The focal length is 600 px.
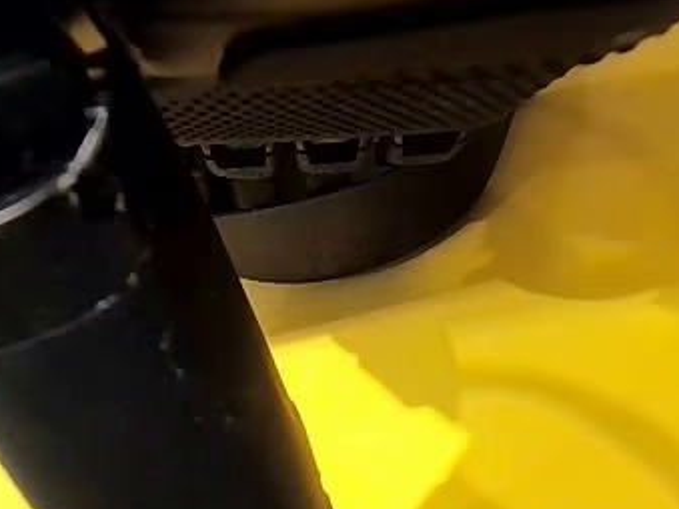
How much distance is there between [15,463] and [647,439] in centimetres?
12.3

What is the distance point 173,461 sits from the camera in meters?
0.062

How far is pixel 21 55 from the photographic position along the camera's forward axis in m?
0.054

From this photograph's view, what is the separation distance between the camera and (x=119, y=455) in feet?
0.196

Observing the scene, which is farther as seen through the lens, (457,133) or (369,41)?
(457,133)

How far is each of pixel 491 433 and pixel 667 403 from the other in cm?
3.7

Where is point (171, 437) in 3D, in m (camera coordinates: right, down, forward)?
(-0.018, 0.019, 0.061)

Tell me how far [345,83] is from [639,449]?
0.103 meters

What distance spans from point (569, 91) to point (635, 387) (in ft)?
0.475

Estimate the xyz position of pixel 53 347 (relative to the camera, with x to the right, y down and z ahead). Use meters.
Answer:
(-0.027, 0.009, 0.055)

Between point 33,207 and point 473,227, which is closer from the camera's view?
point 33,207

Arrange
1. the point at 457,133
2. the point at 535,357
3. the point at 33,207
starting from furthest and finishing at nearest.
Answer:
the point at 535,357 → the point at 457,133 → the point at 33,207

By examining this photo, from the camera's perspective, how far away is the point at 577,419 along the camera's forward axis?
140 millimetres

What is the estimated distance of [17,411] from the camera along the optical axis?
0.057 metres

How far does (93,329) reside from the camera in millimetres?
55

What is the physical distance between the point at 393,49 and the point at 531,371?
0.111 m

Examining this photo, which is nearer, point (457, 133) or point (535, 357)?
point (457, 133)

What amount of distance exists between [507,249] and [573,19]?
14.2cm

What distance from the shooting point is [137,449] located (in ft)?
0.197

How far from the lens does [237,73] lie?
6.5 centimetres

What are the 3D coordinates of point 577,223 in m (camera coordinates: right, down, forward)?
(0.071, -0.008, 0.196)

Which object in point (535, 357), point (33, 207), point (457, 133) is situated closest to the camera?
point (33, 207)

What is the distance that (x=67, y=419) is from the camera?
5.7 centimetres
